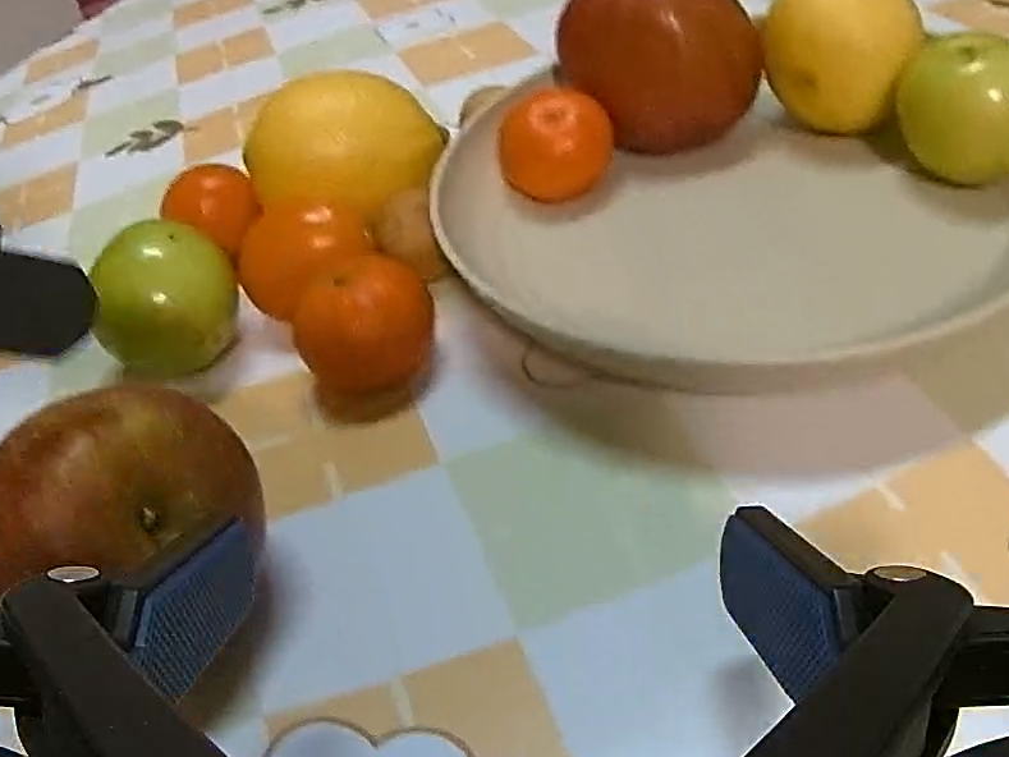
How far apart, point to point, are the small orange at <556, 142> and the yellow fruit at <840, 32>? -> Approximately 9.5 cm
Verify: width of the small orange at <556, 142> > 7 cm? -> No
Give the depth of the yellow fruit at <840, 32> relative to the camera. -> Approximately 27.0 cm
